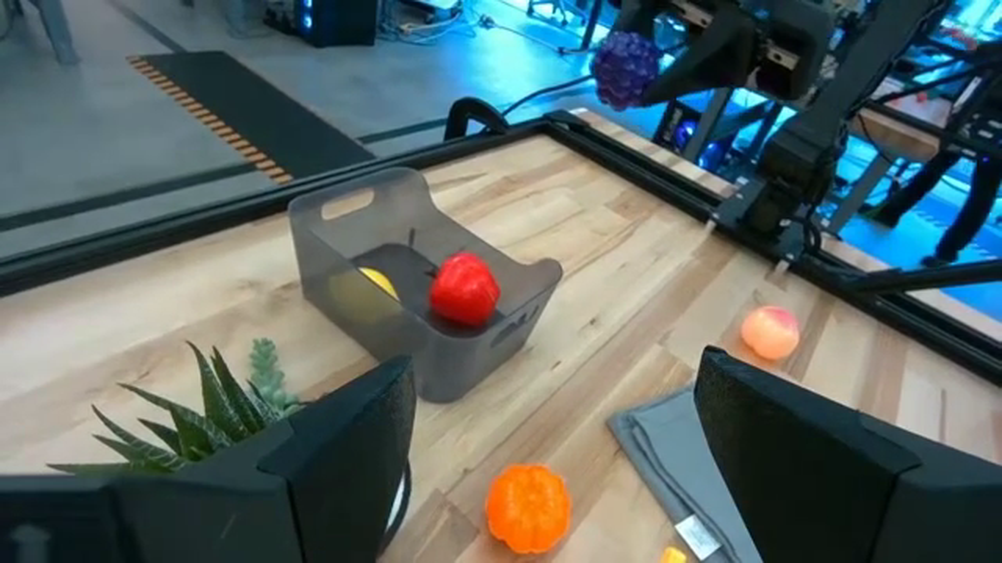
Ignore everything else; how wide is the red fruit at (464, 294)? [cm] 5.4 centimetres
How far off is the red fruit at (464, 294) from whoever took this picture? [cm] 41.9 centimetres
